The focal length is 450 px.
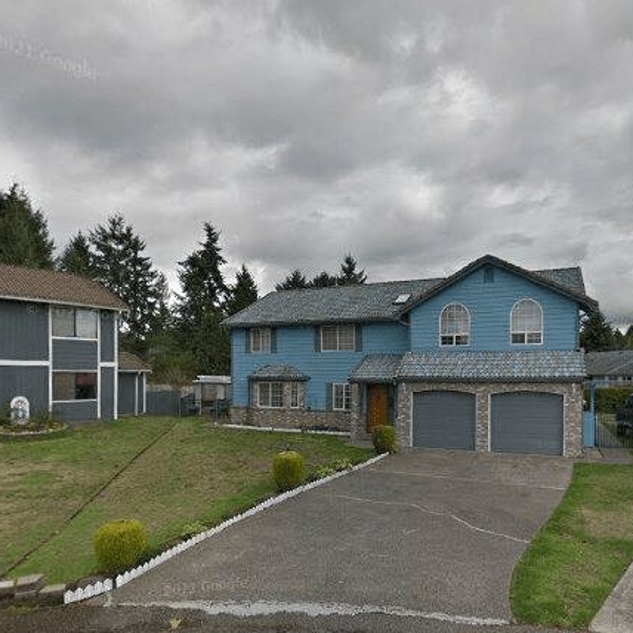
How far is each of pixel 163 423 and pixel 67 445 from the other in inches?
316

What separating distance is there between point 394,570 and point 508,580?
1.75 metres

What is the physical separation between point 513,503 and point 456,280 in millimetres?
10954

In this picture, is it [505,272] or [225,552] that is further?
[505,272]

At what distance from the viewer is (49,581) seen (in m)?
6.98

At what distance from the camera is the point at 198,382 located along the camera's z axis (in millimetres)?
35184

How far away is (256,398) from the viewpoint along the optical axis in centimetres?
2580

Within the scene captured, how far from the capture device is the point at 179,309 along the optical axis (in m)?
61.5

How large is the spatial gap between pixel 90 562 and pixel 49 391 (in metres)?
20.3

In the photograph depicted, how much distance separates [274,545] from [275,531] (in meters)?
0.67

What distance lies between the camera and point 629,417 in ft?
66.3

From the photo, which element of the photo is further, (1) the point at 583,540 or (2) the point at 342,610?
(1) the point at 583,540

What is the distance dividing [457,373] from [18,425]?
20584mm

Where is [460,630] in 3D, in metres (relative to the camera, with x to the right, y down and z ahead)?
(1.78, 3.89, 4.92)

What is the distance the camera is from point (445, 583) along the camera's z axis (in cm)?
614

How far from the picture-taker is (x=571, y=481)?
1210 centimetres

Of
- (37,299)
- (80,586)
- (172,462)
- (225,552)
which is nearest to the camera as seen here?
(80,586)

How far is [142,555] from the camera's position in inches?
286

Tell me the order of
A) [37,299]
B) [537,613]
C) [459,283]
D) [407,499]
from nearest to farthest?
[537,613]
[407,499]
[459,283]
[37,299]

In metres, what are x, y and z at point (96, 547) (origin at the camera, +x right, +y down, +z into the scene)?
(-3.30, 3.55, 6.74)

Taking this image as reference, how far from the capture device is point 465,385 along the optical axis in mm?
17507

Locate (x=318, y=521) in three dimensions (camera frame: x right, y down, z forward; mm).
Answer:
(62, 4380, 9047)

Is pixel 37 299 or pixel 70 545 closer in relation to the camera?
pixel 70 545
